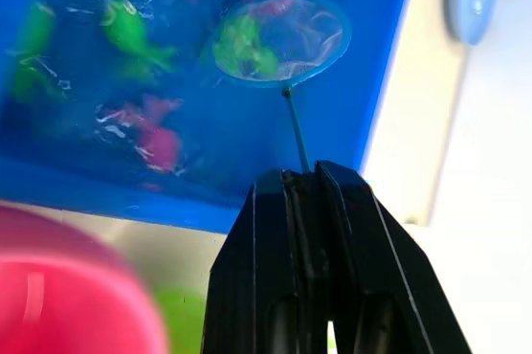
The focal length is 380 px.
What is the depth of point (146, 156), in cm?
18.0
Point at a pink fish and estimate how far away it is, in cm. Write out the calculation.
Location: (158, 144)
Edge pixels: (148, 166), (150, 94)
Span in the image = √((150 - 148)² + (166 - 94)²) = 72 px
Physical span ≈ 3.4 cm
Depth = focal length · physical span / span in the image = 380 · 3.4 / 72 = 17.9 cm
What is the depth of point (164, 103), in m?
0.185
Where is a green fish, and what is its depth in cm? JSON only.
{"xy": [124, 25], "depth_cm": 16.8}
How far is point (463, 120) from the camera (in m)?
0.629
